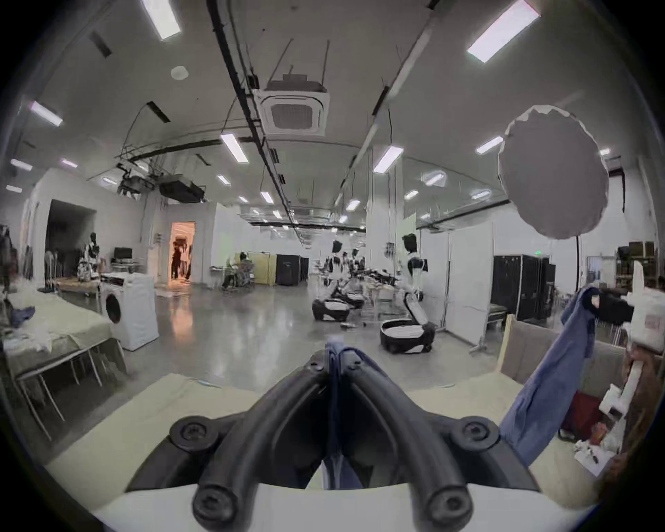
Distance of the spot at pixel <433, 269> from camera < 2 metres? Yes or no?
no
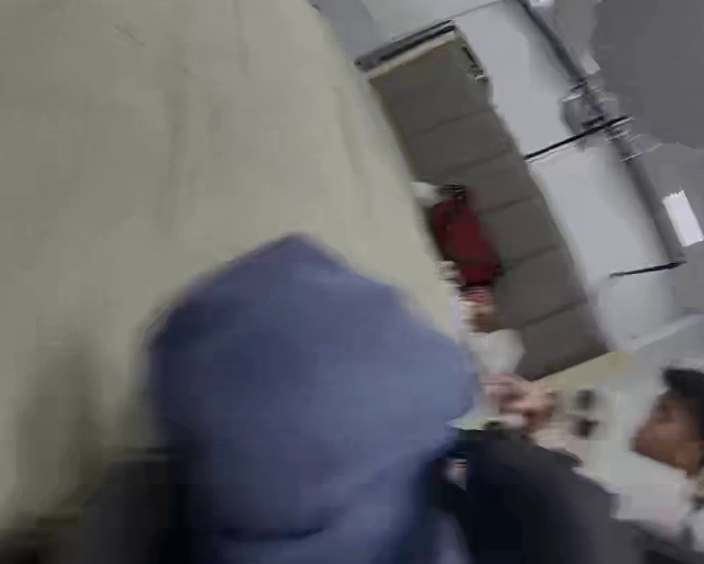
Distance of the spot at pixel <383, 221> from camera < 0.2 metres? Yes or no?
no
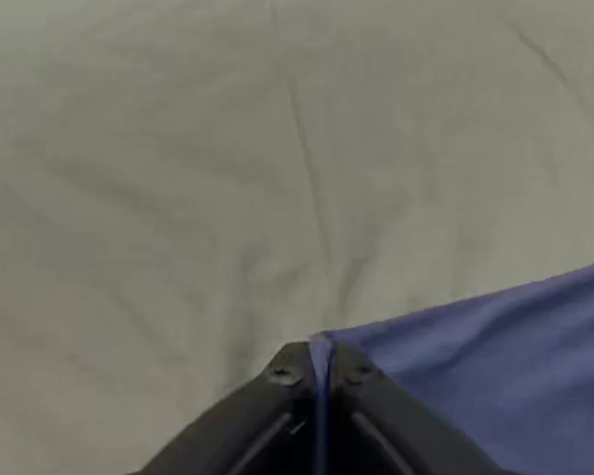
Distance of the spot at pixel <149, 136> from camera < 0.1 metres? Yes or no?
no
